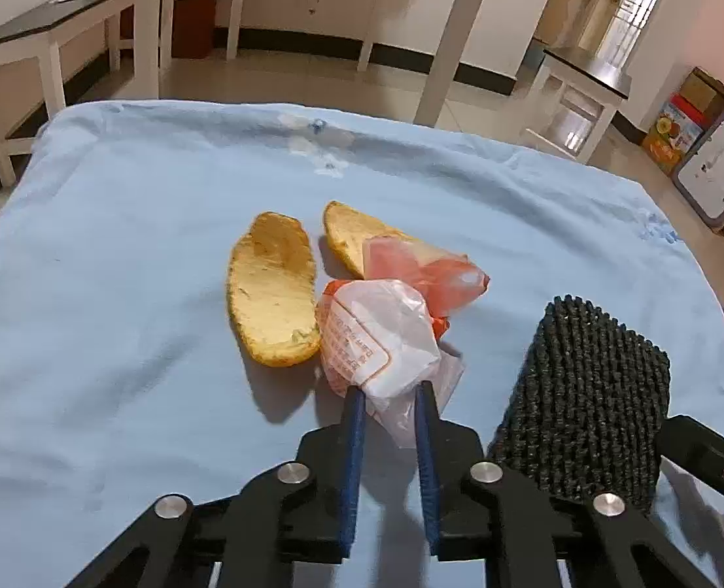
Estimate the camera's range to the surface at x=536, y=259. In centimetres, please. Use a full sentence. The surface at x=536, y=259 has a depth from the camera of 22.8 cm.
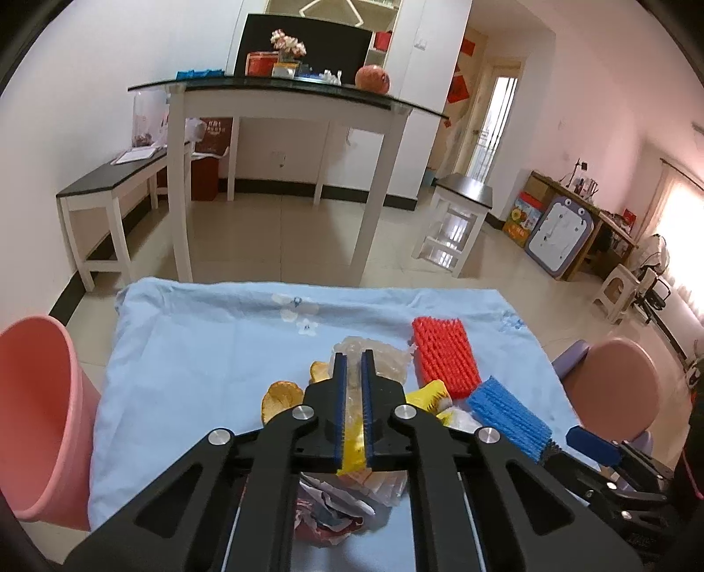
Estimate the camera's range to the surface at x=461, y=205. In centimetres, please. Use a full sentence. The surface at x=461, y=205 has a depth from the camera of 123.4 cm.
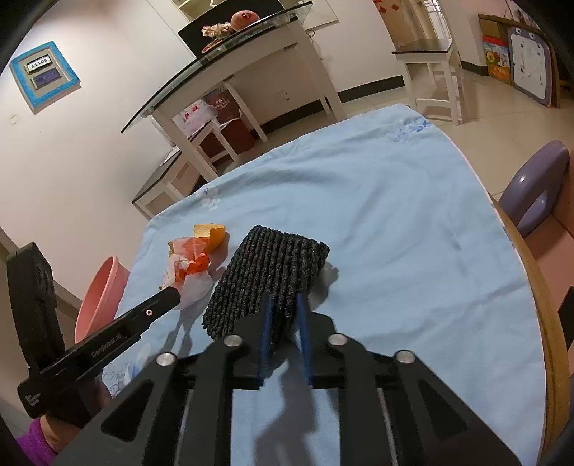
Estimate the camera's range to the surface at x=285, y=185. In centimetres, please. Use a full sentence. The surface at x=285, y=185 has a depth from the camera of 25.1 cm.
